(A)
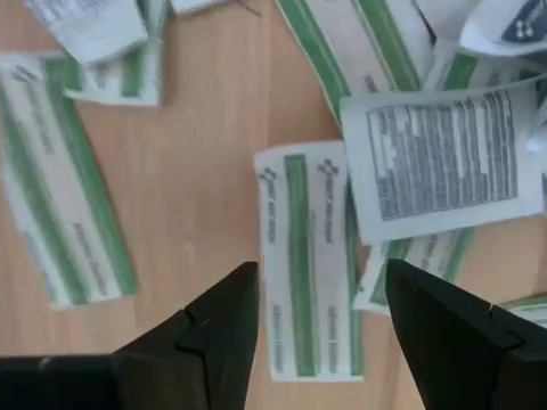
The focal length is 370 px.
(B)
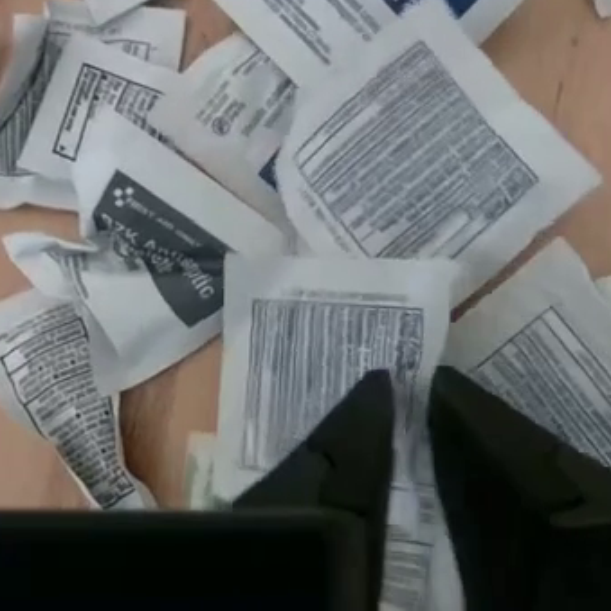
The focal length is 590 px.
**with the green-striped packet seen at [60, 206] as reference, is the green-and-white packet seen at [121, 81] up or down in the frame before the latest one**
up

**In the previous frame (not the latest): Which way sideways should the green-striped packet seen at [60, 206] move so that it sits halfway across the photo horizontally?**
right

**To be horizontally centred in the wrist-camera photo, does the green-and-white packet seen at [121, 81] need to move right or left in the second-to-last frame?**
right

